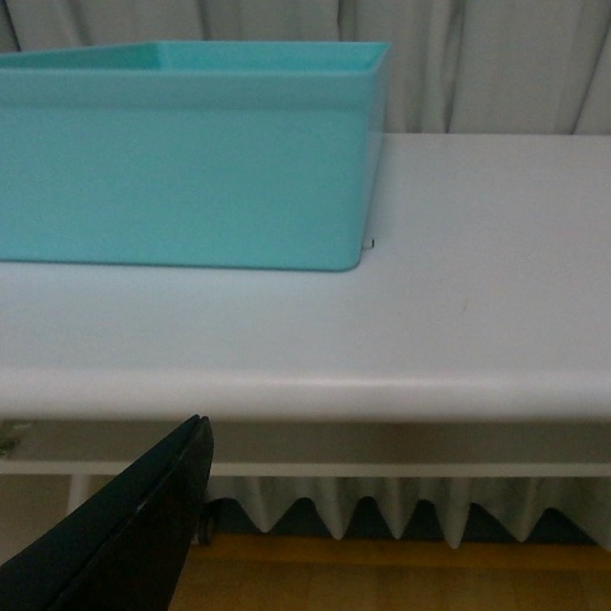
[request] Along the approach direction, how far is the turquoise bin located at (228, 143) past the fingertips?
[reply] 7.9 in
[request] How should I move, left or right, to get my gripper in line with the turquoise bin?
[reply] left
